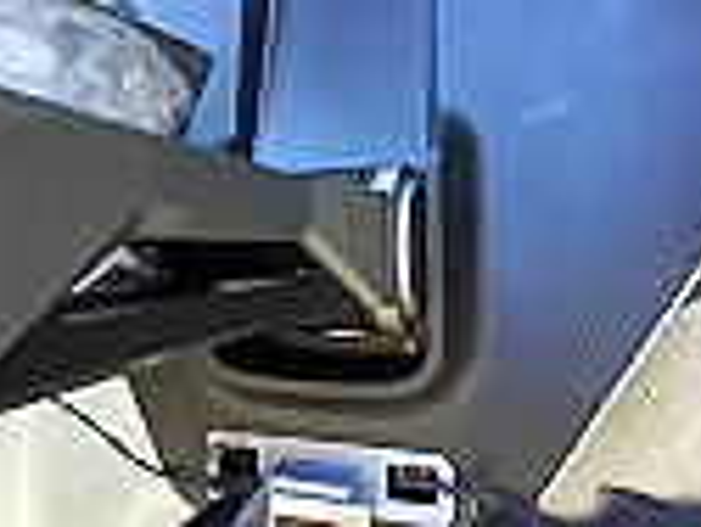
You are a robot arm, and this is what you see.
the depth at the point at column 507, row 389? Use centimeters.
approximately 36.5 centimeters

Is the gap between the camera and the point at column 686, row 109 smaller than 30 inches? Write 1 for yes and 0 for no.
1

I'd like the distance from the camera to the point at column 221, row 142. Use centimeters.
approximately 49.5 centimeters

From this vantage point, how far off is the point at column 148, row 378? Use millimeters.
approximately 508 millimeters

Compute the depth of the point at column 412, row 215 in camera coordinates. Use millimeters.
approximately 334 millimeters

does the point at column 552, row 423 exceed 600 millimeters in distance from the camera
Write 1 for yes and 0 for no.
0

